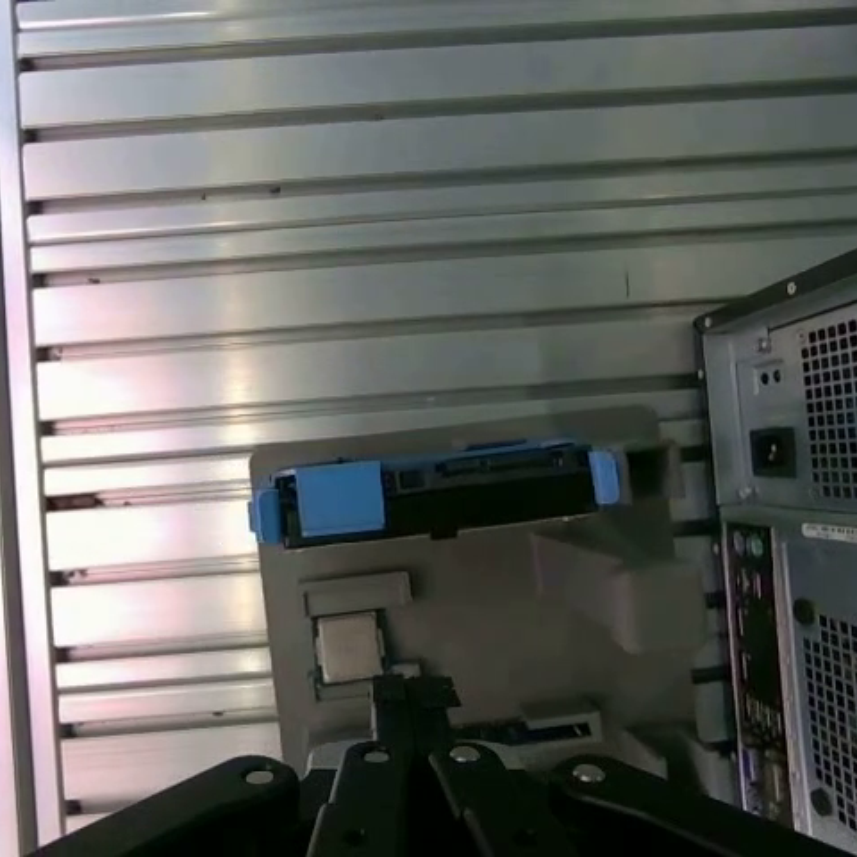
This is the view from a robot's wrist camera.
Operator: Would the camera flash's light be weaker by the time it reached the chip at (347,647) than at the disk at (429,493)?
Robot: yes
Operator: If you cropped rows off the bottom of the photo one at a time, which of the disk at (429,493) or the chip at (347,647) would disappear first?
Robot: the chip
